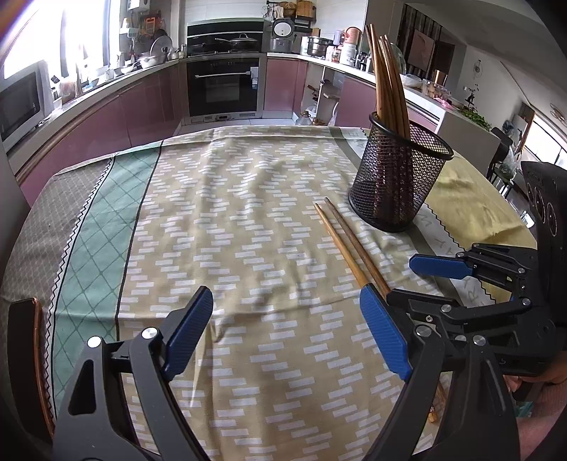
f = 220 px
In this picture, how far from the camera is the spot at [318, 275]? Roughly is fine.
17 cm
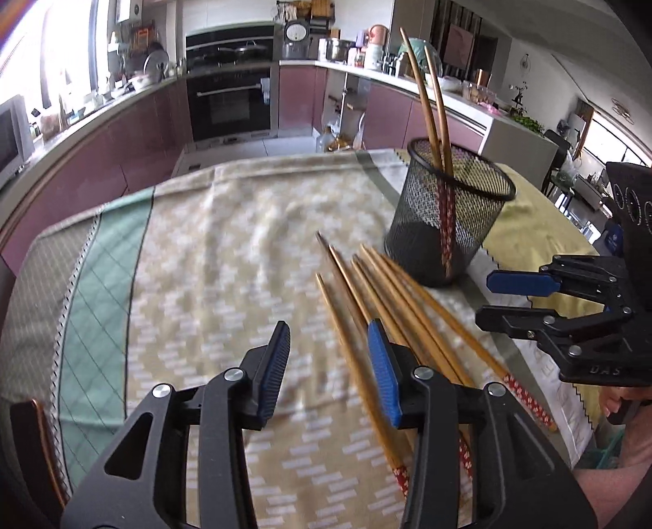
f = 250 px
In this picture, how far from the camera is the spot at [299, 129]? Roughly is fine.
223 cm
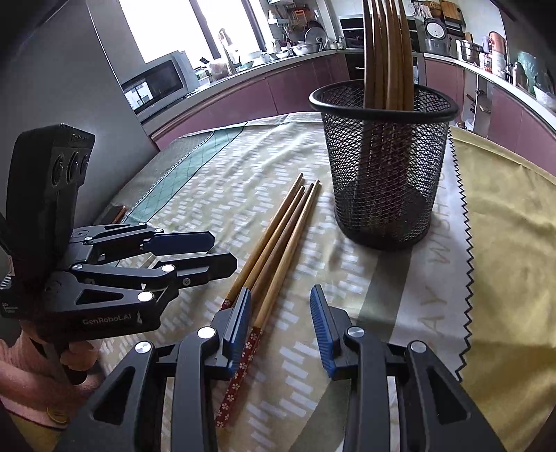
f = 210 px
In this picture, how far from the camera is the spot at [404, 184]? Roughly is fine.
10 cm
